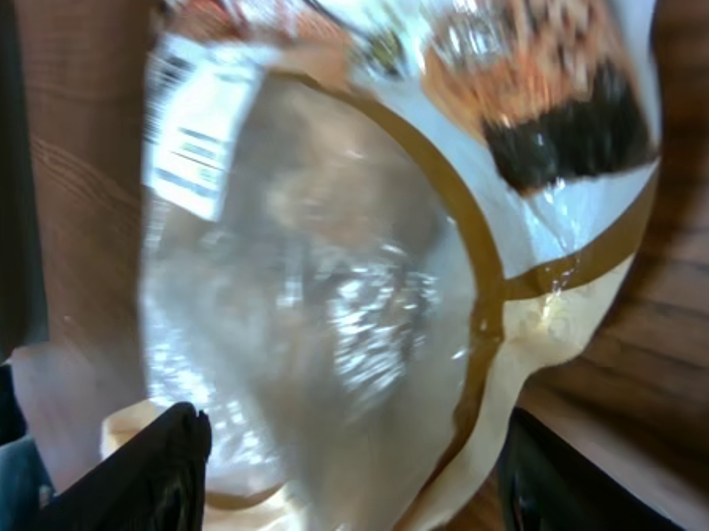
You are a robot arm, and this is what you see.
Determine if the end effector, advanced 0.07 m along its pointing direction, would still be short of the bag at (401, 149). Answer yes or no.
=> No.
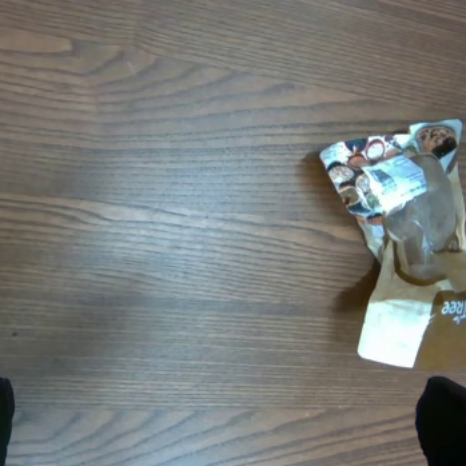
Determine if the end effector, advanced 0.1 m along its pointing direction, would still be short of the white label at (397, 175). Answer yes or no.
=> Yes.
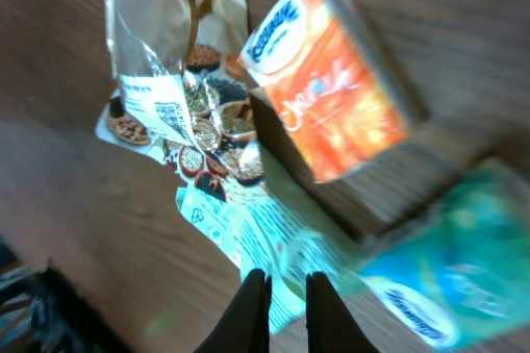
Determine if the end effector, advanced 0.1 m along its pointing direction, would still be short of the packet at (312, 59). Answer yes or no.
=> No.
